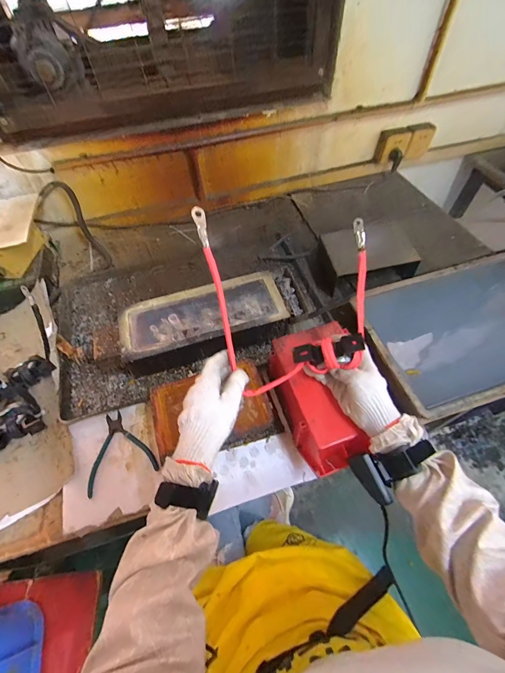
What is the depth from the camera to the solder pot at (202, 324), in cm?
66.1
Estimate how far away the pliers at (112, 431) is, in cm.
56.7
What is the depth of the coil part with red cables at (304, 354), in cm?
43.3
